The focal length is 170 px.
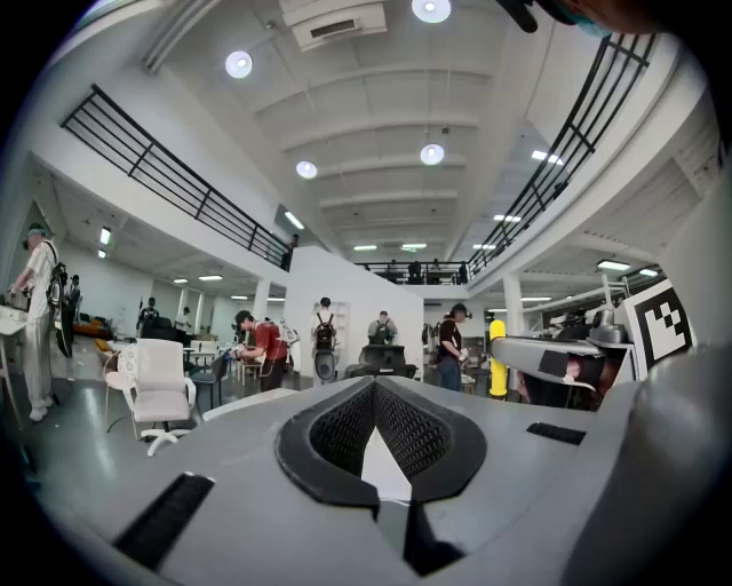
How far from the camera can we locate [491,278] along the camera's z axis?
3.969 m

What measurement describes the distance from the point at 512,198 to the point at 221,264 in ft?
29.562

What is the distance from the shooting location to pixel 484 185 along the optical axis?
3.907 meters

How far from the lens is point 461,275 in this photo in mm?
5763

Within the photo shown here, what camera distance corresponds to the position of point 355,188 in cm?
541.5

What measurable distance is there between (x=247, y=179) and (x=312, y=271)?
301.1 centimetres

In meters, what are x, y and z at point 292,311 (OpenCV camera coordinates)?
(-2.158, 0.544, 4.522)

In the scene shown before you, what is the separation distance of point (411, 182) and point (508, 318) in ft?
16.147

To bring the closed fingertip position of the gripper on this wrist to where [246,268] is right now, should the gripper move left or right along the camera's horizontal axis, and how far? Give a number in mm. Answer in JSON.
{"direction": "left", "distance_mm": 2893}

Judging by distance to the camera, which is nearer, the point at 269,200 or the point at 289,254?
the point at 269,200

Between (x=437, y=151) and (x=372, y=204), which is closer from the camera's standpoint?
(x=437, y=151)

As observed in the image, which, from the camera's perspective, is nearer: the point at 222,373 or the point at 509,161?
the point at 222,373

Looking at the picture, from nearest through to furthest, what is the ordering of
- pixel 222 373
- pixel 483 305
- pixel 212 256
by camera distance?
pixel 222 373, pixel 212 256, pixel 483 305

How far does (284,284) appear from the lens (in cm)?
479.7

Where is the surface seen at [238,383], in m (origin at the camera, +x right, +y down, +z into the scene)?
(-2.558, 1.783, 2.645)

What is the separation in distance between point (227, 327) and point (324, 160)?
6982mm

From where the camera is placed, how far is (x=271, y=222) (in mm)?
4419

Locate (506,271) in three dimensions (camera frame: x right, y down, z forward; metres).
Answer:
(3.030, -0.457, 3.275)

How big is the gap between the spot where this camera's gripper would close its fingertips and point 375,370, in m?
1.074

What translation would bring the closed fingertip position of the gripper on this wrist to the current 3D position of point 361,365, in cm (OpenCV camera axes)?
(-6.4, 43.7, 98.9)

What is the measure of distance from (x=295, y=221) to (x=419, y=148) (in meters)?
4.774

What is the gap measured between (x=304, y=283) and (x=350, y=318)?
171.4 cm

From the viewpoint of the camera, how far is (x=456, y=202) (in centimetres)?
561.1

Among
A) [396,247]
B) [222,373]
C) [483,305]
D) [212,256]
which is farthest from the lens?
[396,247]

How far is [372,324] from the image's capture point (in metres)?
3.568

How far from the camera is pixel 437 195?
5.399m

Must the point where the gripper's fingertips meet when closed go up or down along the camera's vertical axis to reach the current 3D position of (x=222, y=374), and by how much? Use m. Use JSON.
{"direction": "down", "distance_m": 0.906}
